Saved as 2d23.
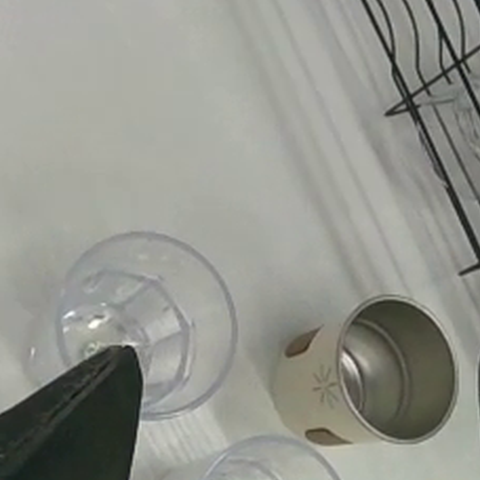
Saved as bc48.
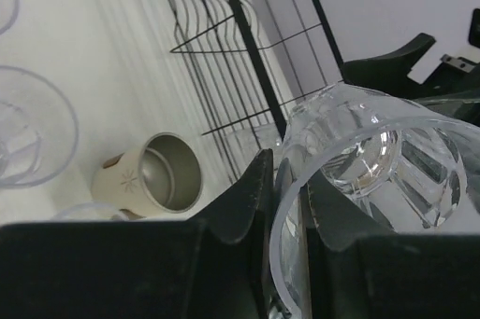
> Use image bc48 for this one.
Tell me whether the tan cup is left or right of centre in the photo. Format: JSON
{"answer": "left"}
